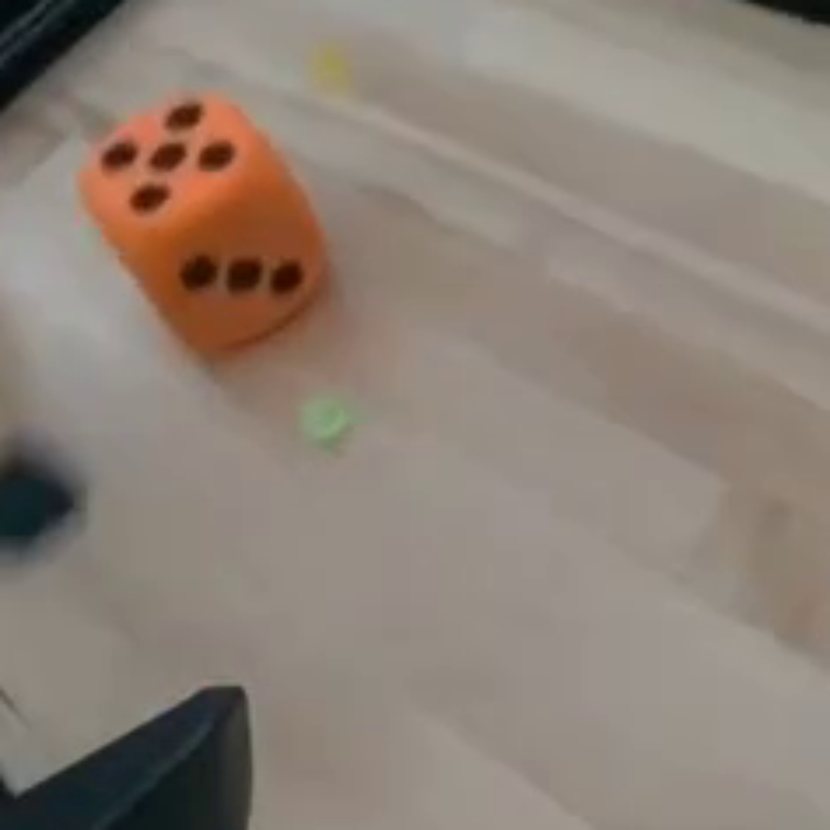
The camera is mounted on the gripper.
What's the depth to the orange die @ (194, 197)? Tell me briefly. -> From the viewpoint of this photo, the orange die @ (194, 197) is 46 cm away.
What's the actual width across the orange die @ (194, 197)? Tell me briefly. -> The estimated width of the orange die @ (194, 197) is 11 cm.
